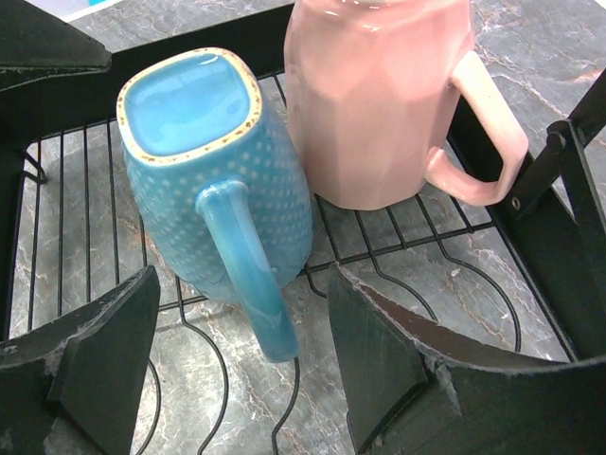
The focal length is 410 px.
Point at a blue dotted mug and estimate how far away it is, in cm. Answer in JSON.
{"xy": [211, 171], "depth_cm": 12.2}
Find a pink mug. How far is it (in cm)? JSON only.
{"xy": [377, 104], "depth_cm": 16.2}
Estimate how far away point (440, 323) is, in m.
0.22
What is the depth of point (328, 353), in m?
0.22
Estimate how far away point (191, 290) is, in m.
0.25
